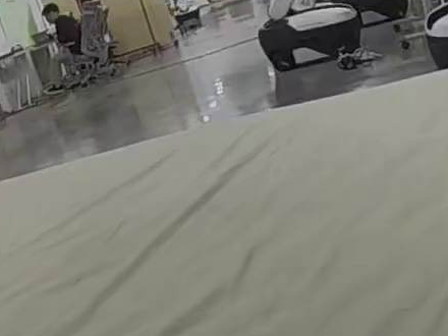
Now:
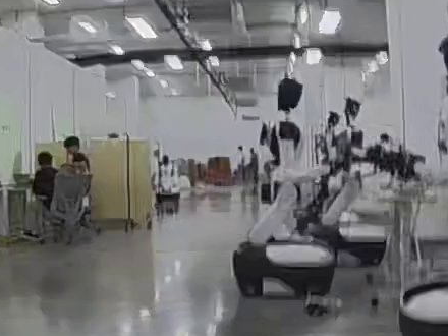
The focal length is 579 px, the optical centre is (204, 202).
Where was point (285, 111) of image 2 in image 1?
out of view
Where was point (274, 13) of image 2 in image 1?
out of view
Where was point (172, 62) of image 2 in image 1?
out of view
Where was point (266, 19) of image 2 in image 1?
out of view
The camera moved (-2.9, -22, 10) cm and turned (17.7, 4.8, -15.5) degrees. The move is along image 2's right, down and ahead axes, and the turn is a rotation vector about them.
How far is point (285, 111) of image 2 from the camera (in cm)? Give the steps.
Match in image 1: out of view, so can't triangulate
Depth ≈ 418.4 cm
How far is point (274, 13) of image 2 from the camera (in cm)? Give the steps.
Match in image 1: out of view, so can't triangulate
Depth ≈ 933.2 cm
